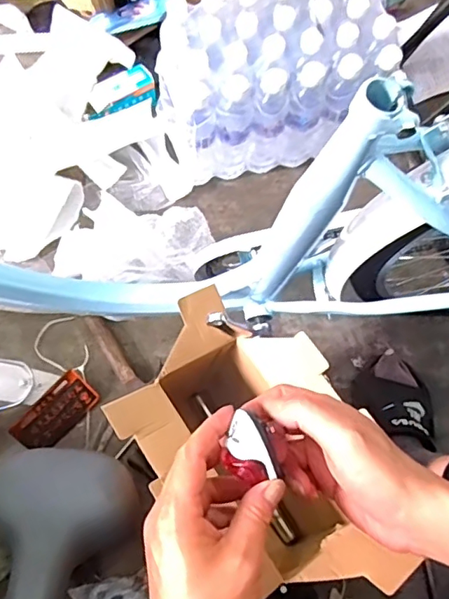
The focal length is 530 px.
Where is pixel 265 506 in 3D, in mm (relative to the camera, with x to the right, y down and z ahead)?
(27, 139, 350)

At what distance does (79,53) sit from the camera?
1.033 metres

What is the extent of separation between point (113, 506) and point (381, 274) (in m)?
0.449

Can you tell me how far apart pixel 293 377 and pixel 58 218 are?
0.543 meters

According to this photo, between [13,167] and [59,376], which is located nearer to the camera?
[59,376]

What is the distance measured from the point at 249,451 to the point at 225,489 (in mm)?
54

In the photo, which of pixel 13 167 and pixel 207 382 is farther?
pixel 13 167

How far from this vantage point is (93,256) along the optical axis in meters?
0.853

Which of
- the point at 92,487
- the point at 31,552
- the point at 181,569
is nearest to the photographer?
the point at 181,569

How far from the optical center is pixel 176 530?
0.320 m

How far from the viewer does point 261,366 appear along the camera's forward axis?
0.653 meters

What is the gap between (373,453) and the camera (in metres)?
0.334

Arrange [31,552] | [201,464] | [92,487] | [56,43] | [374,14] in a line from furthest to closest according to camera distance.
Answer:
[56,43] > [374,14] > [92,487] > [31,552] > [201,464]

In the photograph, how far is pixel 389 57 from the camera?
85.0 cm

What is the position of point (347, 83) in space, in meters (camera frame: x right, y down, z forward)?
(0.195, -0.342, 0.866)

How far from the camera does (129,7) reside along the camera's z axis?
43.98 inches

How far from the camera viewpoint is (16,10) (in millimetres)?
1118

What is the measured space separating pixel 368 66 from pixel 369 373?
48.5cm

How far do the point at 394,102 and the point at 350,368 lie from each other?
57.2 centimetres

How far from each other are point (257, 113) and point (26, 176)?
41.4cm

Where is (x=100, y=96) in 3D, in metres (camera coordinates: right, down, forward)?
(-0.232, -0.377, 0.995)

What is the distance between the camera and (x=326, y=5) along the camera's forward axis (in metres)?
0.877

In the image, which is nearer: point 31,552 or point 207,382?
point 31,552
